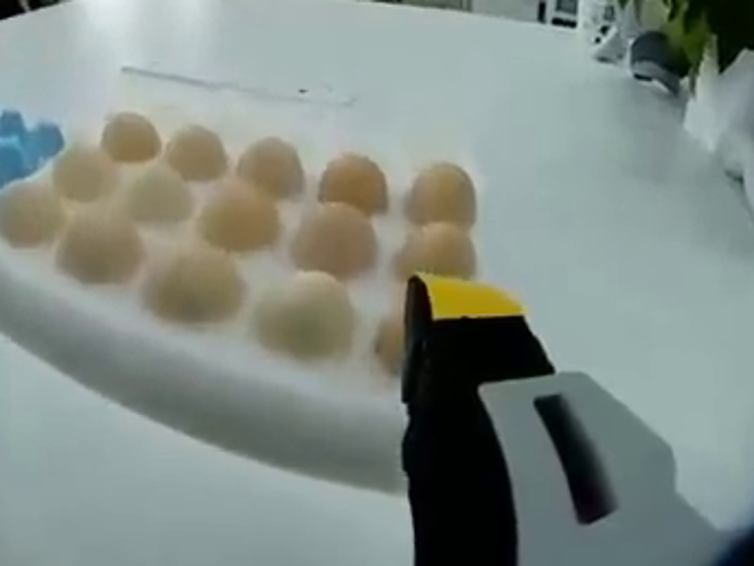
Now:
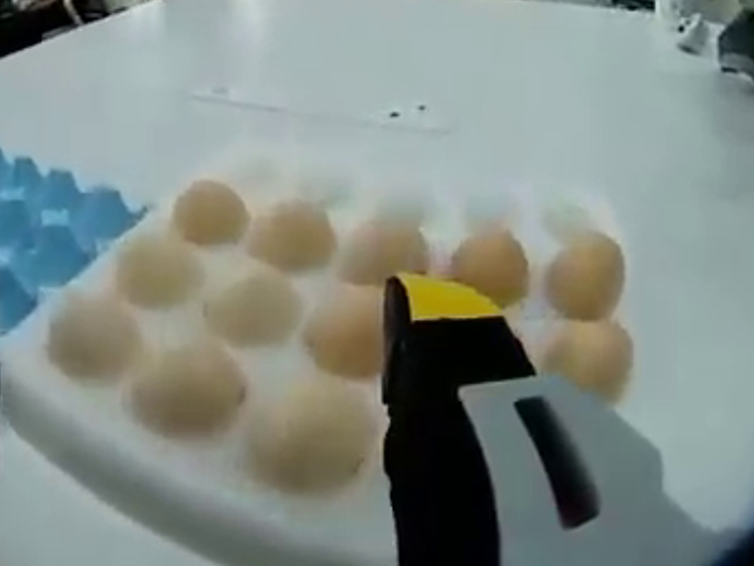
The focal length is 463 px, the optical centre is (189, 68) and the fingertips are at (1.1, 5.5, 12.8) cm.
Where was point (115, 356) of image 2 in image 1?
[48, 231]
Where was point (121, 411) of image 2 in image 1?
[52, 268]
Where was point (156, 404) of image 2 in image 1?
[79, 263]
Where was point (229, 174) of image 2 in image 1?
[152, 119]
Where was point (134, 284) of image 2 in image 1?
[67, 184]
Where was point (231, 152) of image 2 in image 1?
[158, 109]
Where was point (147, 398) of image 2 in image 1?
[72, 259]
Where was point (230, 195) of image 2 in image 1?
[151, 132]
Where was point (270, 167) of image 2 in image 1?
[190, 119]
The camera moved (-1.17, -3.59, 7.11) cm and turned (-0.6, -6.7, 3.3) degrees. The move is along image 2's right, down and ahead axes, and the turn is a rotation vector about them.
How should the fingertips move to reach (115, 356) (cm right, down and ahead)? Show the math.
Match in image 1: (48, 231)
Lens distortion: too large to triangulate
Depth ≈ 16.7 cm
Right of the camera ≈ -3.2 cm
Down from the camera ≈ 12.2 cm
From the fingertips = (right, down, depth) − fingertips = (-3.2, 12.2, 16.7) − (1.1, 5.5, 12.8) = (-4.3, 6.7, 3.9) cm
Would closing now pinch that exact spot? no
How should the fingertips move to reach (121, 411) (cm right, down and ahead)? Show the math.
Match in image 1: (52, 268)
Lens distortion: too large to triangulate
Depth ≈ 14.7 cm
Right of the camera ≈ -2.7 cm
Down from the camera ≈ 13.7 cm
From the fingertips = (right, down, depth) − fingertips = (-2.7, 13.7, 14.7) − (1.1, 5.5, 12.8) = (-3.8, 8.2, 1.9) cm
Would closing now pinch that exact spot? no
